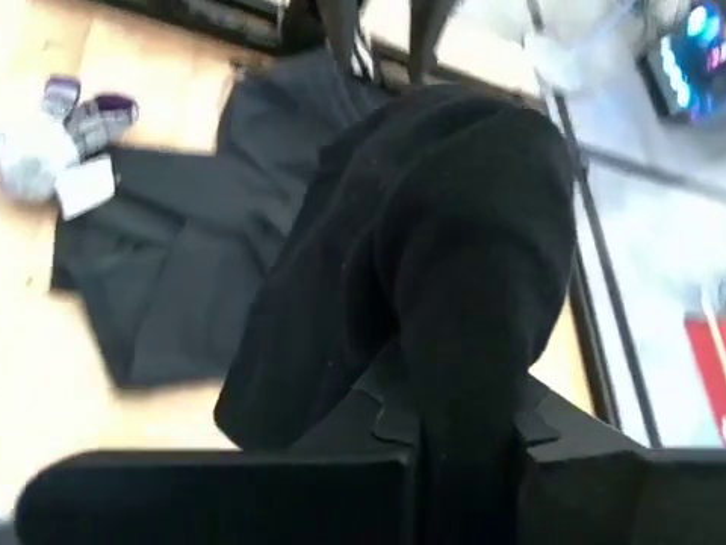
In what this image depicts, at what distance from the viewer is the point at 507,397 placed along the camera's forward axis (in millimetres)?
72

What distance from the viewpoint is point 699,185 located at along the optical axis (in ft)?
8.529

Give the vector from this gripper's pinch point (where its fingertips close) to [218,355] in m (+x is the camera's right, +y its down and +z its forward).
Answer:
(-0.132, 0.048, 0.295)

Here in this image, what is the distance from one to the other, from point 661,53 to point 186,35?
316.6 centimetres

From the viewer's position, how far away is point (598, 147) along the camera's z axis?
2315 millimetres

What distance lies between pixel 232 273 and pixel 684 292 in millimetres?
2328

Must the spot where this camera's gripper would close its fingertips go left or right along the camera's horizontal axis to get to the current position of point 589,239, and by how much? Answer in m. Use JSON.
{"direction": "right", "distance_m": 0.928}

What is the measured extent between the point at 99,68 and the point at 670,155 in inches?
114.06

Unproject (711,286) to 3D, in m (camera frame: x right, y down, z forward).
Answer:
(1.663, 0.069, 2.265)

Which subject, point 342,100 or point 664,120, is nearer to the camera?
point 342,100

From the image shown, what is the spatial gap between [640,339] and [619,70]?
5.491ft

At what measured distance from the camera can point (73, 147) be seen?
0.388 metres

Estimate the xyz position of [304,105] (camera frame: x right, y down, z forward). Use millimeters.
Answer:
(-59, -171, 509)

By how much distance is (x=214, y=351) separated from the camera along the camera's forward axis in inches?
15.91

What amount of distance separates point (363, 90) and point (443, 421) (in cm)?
56.6

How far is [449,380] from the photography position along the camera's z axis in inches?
3.05

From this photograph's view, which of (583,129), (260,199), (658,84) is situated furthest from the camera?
(658,84)

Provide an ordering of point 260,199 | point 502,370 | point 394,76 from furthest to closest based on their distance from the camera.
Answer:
point 394,76 → point 260,199 → point 502,370

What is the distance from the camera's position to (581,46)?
8.681ft

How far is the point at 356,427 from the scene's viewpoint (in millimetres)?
64

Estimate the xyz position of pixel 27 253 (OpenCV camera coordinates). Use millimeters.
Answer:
(-253, -14, 386)

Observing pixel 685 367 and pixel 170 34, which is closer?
pixel 170 34

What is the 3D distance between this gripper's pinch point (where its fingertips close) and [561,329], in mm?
536

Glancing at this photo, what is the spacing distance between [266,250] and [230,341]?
8.3 cm

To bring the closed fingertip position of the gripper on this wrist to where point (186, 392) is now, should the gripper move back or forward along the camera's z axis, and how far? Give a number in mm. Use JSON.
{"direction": "forward", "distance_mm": 286}

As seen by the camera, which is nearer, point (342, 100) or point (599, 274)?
point (342, 100)

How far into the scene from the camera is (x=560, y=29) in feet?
8.604
